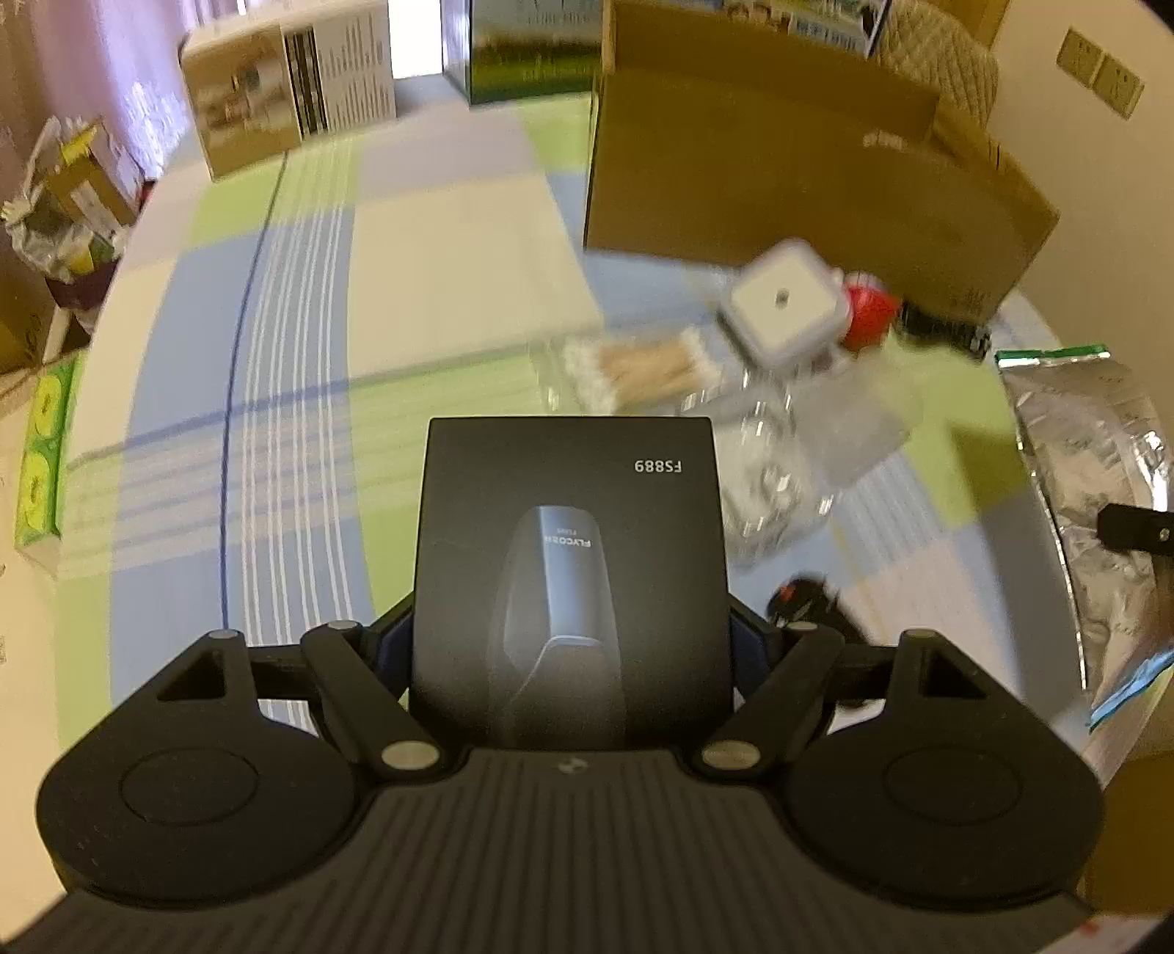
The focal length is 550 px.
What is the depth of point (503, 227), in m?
0.345
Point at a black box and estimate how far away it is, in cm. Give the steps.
Location: (572, 601)
Edges: (415, 582), (726, 583)
Size in pixels = √((726 - 415)² + (583 - 582)²) = 311 px
Real size ≈ 7.6 cm
Distance from the camera = focal length · real size / size in pixels = 550 · 7.6 / 311 = 13.4 cm
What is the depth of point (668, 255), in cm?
33.5
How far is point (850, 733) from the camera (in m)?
0.060
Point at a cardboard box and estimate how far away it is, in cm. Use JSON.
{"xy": [283, 74], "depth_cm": 31.9}
